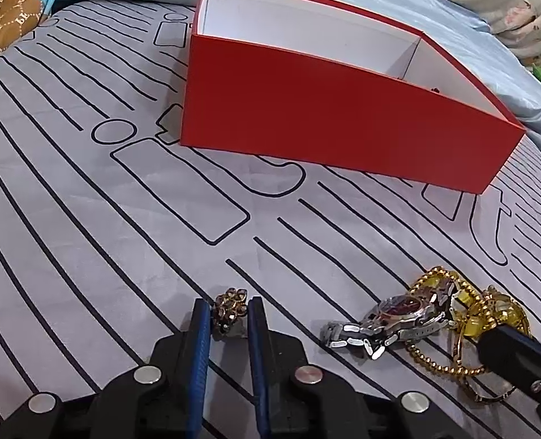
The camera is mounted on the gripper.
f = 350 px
Find the real distance, not the image one, between the point at [105, 72] and the point at [359, 213]. Answer in a sentence.
Answer:
The vector from the point at [105, 72] to the point at [359, 213] has a length of 19.9 centimeters.
How far away from the viewer does the point at [359, 213] sit? Answer in a sentence.
Answer:
From the lens, the point at [359, 213] is about 18.5 centimeters away.
Quick one: the point at [372, 313] or the point at [0, 82], which is farther out from the camera? Answer in a sentence.
Answer:
Of the point at [0, 82] and the point at [372, 313], the one farther from the camera is the point at [0, 82].
Find the distance between the point at [49, 97] and the camera. Answer in a sentence.
Answer:
The distance from the camera to the point at [49, 97] is 18.4 centimeters.
